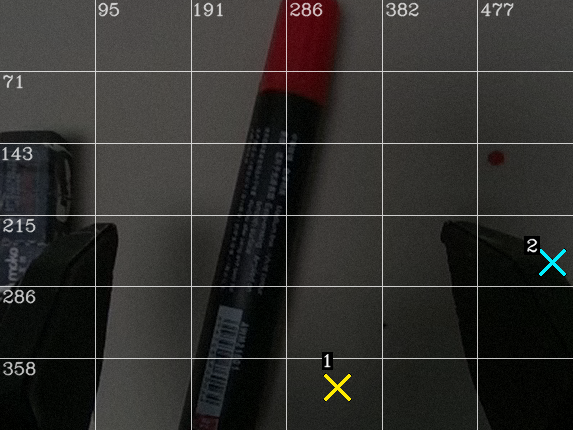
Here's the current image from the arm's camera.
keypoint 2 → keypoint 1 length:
68 millimeters
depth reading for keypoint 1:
148 millimeters
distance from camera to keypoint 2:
100 millimeters
